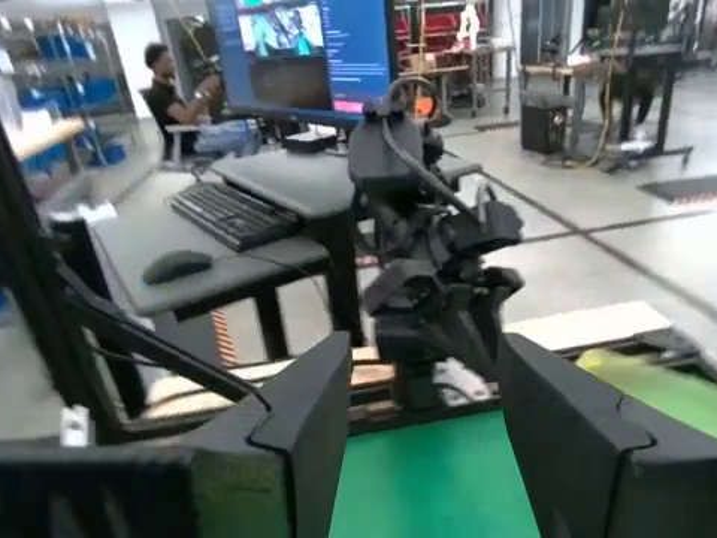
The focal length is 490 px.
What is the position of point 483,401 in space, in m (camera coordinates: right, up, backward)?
(0.152, -0.161, -0.583)

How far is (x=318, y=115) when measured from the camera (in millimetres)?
1063

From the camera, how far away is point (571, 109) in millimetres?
4575

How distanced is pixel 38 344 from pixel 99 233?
0.770 metres

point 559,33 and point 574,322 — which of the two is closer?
point 574,322

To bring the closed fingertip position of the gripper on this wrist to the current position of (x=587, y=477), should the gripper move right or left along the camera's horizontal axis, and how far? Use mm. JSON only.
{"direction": "right", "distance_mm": 19}

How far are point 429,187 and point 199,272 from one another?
0.615 meters

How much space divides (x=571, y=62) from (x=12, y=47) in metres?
5.345

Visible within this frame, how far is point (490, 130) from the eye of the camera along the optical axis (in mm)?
5705

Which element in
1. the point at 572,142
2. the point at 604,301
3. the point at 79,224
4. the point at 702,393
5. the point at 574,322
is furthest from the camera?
the point at 572,142

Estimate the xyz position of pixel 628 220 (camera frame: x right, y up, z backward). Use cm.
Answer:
(179.7, 32.4, -315.4)

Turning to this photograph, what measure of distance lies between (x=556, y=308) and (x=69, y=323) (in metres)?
2.232

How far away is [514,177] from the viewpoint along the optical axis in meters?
4.231

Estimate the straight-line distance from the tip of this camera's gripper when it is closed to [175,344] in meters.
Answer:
0.456

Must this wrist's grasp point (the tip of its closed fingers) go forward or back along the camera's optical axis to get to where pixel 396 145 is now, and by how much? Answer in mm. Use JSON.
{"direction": "forward", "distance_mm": 274}

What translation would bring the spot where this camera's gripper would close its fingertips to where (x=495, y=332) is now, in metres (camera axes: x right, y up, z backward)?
(0.104, -0.036, -0.308)

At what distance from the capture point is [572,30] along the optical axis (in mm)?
4872

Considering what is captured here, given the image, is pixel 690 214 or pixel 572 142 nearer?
pixel 690 214

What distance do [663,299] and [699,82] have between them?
4.670 meters

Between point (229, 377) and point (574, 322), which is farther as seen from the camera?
point (574, 322)

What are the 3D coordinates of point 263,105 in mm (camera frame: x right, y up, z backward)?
(-240, 415, -1240)

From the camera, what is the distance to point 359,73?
0.918 metres

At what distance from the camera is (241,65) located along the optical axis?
1.255 m

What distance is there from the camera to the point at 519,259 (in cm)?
284.3

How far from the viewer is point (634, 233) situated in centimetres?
297.1

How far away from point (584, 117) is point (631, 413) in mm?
5394

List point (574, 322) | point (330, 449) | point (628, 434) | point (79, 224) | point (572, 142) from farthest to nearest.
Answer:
point (572, 142) → point (79, 224) → point (574, 322) → point (330, 449) → point (628, 434)
